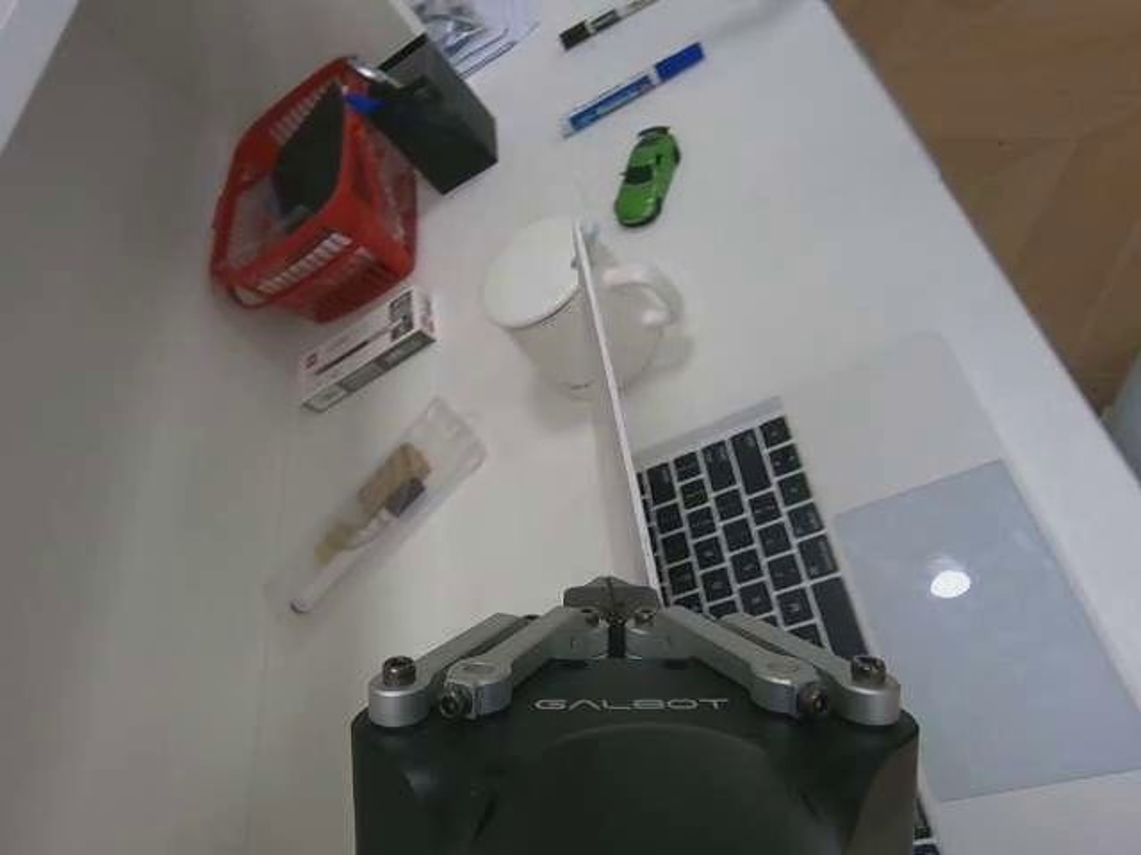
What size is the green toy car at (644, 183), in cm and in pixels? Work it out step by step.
True size ≈ 8.3 cm
Opposite edges: (628, 224), (666, 128)
Size in pixels = √((666 - 628)² + (224 - 128)²) = 103 px
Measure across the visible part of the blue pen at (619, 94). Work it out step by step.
True size ≈ 13.8 cm
Opposite edges: (562, 127), (704, 48)
Size in pixels = √((704 - 562)² + (127 - 48)²) = 162 px
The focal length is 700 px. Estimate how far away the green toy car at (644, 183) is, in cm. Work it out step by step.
Distance = focal length × true size / size in pixels = 700 × 8.3 / 103 = 56.4 cm
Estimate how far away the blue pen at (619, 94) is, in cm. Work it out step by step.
Distance = focal length × true size / size in pixels = 700 × 13.8 / 162 = 59.6 cm
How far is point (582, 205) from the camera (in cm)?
59.2
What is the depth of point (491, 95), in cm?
74.8
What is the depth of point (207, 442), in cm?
58.9
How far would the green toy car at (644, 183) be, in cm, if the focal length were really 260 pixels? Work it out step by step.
Distance = focal length × true size / size in pixels = 260 × 8.3 / 103 = 21.0 cm
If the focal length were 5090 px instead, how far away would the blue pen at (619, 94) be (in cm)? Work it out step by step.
Distance = focal length × true size / size in pixels = 5090 × 13.8 / 162 = 433.6 cm
